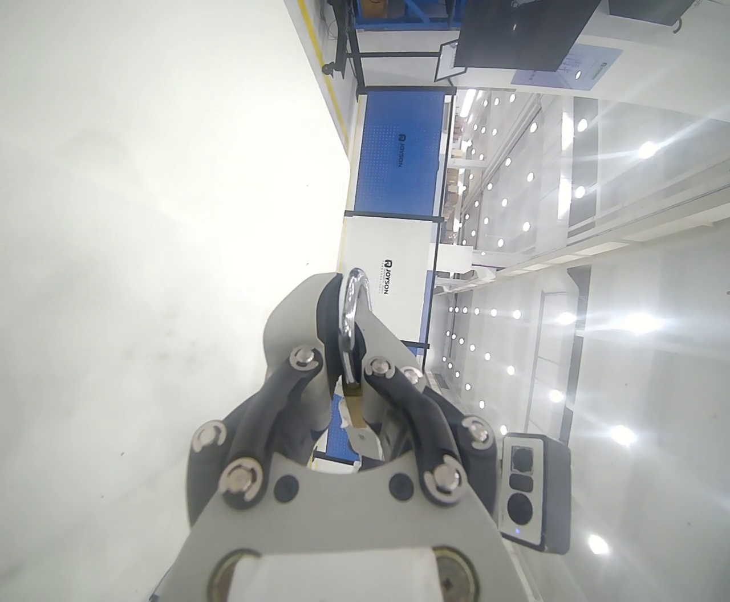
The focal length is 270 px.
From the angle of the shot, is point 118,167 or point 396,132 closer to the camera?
point 118,167

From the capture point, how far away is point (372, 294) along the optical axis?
3.10m

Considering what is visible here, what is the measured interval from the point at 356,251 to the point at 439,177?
1233mm

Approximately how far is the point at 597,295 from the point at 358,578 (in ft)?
18.60

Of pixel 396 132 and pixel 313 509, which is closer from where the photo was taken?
pixel 313 509

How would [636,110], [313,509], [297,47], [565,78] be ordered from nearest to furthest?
[313,509] < [297,47] < [565,78] < [636,110]

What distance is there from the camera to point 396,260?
3.06 metres

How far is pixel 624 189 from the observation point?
3492 mm

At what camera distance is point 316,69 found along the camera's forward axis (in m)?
2.00

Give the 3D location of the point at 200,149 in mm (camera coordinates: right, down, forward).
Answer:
(-125, -124, 215)

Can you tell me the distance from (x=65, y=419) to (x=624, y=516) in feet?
17.12

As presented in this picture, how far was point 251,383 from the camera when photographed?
351 millimetres

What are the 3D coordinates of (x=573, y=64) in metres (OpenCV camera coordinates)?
(2.050, -2.212, 2.294)

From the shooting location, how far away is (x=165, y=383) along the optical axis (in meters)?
0.21

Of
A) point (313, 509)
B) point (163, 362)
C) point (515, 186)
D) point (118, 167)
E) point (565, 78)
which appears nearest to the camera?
point (313, 509)

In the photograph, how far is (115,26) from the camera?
0.434 ft

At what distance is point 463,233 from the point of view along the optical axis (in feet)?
22.27

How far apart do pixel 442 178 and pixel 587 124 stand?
2.96 meters

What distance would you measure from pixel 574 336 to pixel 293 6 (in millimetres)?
5597

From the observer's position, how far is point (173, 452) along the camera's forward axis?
0.23m

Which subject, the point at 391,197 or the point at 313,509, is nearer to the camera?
the point at 313,509

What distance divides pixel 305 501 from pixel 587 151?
574.0 cm

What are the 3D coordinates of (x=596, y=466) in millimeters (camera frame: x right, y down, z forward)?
(3416, 2335, 3557)
